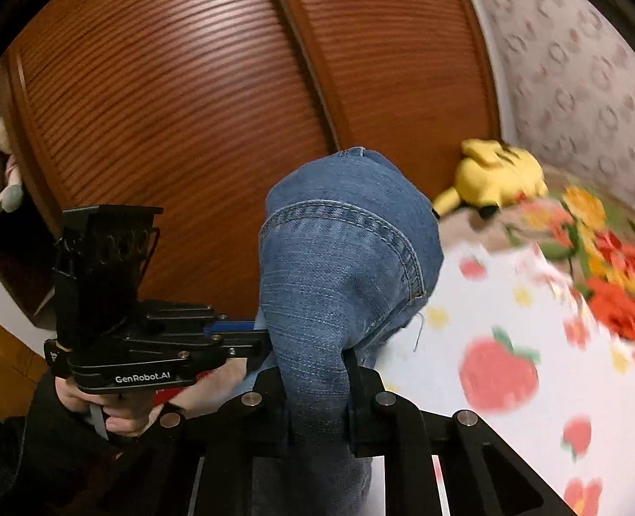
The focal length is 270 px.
Looking at this photo, what's the depth of the point at [484, 476]?
The point at [484, 476] sits about 0.040 metres away.
Next: the point at [397, 399] or the point at [326, 72], which is closer to the camera?
the point at [397, 399]
distance from the point at [532, 402] to the point at [397, 399]?
Just about 0.220 metres.
distance from camera to the point at [532, 402]?
Somewhere near 0.170 metres.
Determine whether the point at [356, 226] or the point at [178, 172] is closer to the camera.
The closer one is the point at [356, 226].
0.08 metres: is the point at [318, 319] farther than that from the camera?
Yes.
Give an estimate of the distance between the point at [356, 226] and the point at [318, 319].
The distance is about 0.041 metres.
Distance of the point at [326, 72] relative to the point at [178, 172]?
approx 0.420 metres
